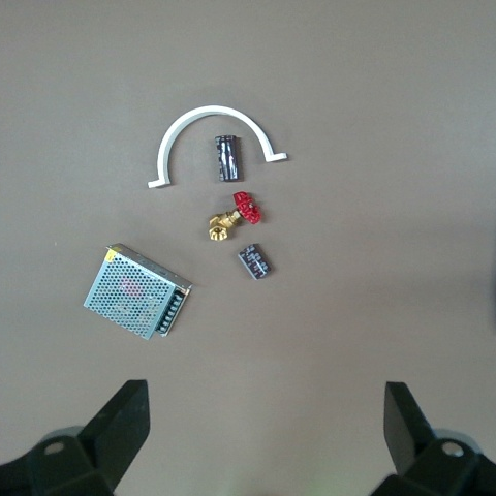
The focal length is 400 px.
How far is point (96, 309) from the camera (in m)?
0.59
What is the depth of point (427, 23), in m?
0.54
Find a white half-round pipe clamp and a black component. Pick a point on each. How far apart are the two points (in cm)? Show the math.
White half-round pipe clamp: at (186, 119), depth: about 55.5 cm
Black component: at (227, 144), depth: about 55.4 cm
Difference across the image: about 6.8 cm
Depth difference = 55.5 - 55.4 = 0.1 cm
Distance = sqrt(difference across the image^2 + depth difference^2) = sqrt(6.8^2 + 0.1^2) = 6.8 cm
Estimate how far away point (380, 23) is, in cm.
53.8
